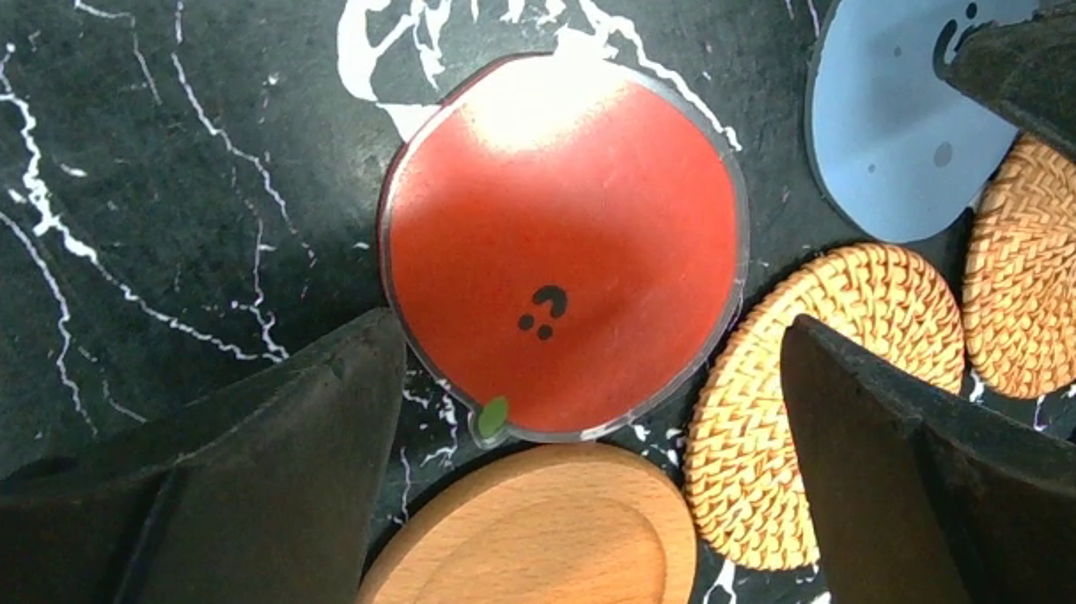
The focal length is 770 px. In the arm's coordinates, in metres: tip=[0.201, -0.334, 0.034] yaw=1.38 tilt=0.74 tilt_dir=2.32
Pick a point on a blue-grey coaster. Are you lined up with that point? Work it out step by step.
Blue-grey coaster: at (910, 146)
Where the gripper would land, going straight down: (550, 298)
Gap right in the picture ≈ 0.102 m
Gap up in the picture ≈ 0.025 m
Picture right, in the arm's axes = (cos(yaw), sin(yaw)) = (cos(1.38), sin(1.38)) = (0.190, 0.982)
Picture up, in the arm's axes = (-sin(yaw), cos(yaw)) = (-0.982, 0.190)
Move = gap right × picture right + gap up × picture up = 0.102 × (0.190, 0.982) + 0.025 × (-0.982, 0.190) = (-0.005, 0.105) m
Goal = tip + move = (0.201, -0.334) + (-0.005, 0.105) = (0.196, -0.229) m
Distance to move = √((-0.005)² + 0.105²) = 0.105 m
Lined up (within 0.02 m)? 0.105 ≥ 0.02, so no
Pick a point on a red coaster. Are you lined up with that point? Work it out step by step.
Red coaster: at (566, 202)
Where the gripper would land, going straight down: (550, 298)
Gap right in the picture ≈ 0.004 m
Gap up in the picture ≈ 0.021 m
Picture right, in the arm's axes = (cos(yaw), sin(yaw)) = (cos(1.38), sin(1.38)) = (0.190, 0.982)
Picture up, in the arm's axes = (-sin(yaw), cos(yaw)) = (-0.982, 0.190)
Move = gap right × picture right + gap up × picture up = 0.004 × (0.190, 0.982) + 0.021 × (-0.982, 0.190) = (-0.020, 0.008) m
Goal = tip + move = (0.201, -0.334) + (-0.020, 0.008) = (0.181, -0.326) m
Distance to move = √((-0.020)² + 0.008²) = 0.022 m
Lined up (within 0.02 m)? 0.022 ≥ 0.02, so no
